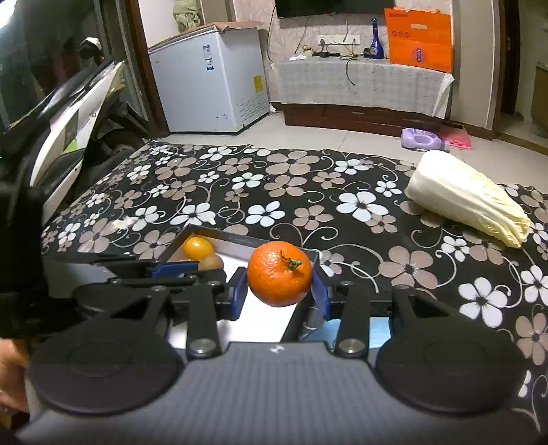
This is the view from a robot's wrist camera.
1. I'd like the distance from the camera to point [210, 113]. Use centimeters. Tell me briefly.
The camera sees point [210, 113] at a depth of 186.4 centimeters.
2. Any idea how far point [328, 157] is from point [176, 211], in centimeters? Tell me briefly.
The actual distance between point [328, 157] and point [176, 211] is close to 30.5 centimeters.
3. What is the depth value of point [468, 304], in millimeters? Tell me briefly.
Point [468, 304] sits 209 millimeters from the camera.
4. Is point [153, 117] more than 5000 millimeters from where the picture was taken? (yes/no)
no
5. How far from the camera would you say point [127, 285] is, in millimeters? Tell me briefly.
From the lens, point [127, 285] is about 137 millimeters away.
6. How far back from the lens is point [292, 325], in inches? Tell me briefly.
The depth of point [292, 325] is 7.8 inches.
